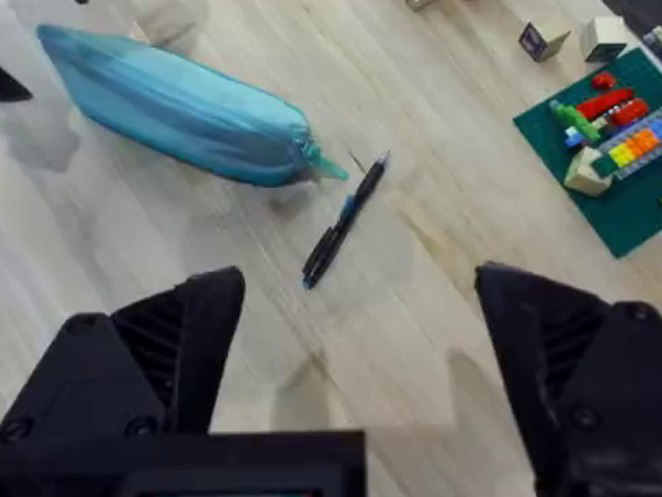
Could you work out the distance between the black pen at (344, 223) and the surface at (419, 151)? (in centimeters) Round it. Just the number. 10
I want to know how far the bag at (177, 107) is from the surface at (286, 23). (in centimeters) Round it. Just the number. 18
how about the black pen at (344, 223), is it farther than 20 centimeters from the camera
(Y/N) Y.
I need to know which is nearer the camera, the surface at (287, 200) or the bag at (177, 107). bag at (177, 107)
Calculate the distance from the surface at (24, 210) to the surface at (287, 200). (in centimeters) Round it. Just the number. 23
